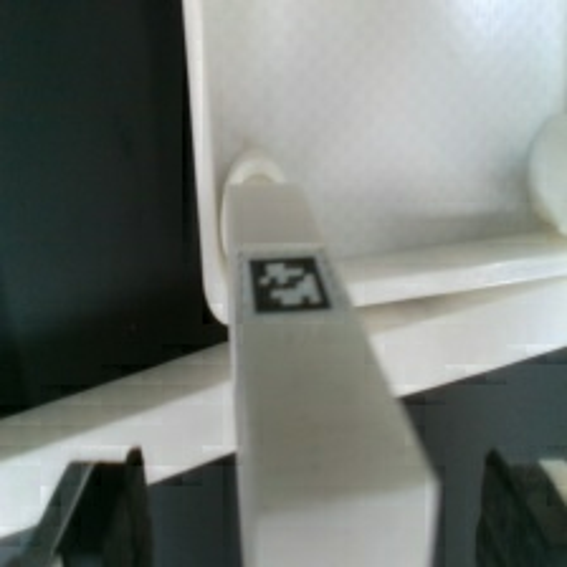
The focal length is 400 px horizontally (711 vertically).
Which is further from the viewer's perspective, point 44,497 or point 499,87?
point 499,87

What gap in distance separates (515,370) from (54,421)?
252mm

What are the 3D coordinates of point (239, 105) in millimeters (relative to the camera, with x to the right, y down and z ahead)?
(-24, -48, 195)

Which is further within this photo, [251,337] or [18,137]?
[18,137]

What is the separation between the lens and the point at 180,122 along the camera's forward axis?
0.636 feet

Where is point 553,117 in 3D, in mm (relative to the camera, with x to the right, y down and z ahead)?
(144, -49, 217)

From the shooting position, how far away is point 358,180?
0.209m

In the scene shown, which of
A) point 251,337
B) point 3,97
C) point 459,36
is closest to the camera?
point 251,337

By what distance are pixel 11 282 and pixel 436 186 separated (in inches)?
8.55

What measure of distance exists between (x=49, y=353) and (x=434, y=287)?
193 mm

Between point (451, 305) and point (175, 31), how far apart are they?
6.00 inches

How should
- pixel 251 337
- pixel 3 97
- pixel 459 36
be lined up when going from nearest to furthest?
1. pixel 251 337
2. pixel 3 97
3. pixel 459 36

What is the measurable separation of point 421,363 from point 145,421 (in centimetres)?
13.4

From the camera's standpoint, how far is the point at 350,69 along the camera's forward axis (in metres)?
0.199

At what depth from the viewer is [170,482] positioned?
0.732ft

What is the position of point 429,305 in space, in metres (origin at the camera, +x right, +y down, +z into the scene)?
(0.070, 0.007, 0.199)

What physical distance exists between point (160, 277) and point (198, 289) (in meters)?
0.019

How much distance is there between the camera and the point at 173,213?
20.0cm

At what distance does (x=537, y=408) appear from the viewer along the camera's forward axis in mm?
248

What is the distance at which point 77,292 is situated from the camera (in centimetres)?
20.0

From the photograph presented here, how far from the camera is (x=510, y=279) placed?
0.201 m

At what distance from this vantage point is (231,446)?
192mm

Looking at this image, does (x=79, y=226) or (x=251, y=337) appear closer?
(x=251, y=337)
